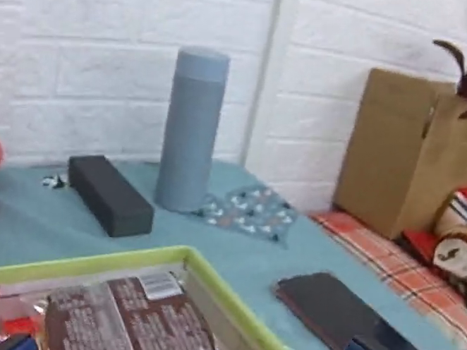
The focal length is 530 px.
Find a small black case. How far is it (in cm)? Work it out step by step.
Location: (110, 196)
Edges: (91, 212), (127, 179)
Span in pixels = √((127 − 91)² + (212 − 179)²) = 49 px
Actual span ≈ 5.7 cm
Depth = focal length × actual span / span in pixels = 530 × 5.7 / 49 = 61.7 cm
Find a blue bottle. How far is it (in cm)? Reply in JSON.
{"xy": [191, 128], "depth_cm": 58.4}
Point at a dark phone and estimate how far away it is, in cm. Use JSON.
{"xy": [327, 304], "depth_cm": 49.1}
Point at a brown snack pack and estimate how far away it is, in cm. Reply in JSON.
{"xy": [126, 332], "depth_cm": 26.8}
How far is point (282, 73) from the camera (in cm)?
76.9
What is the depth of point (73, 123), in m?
0.67
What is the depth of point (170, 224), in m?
0.59
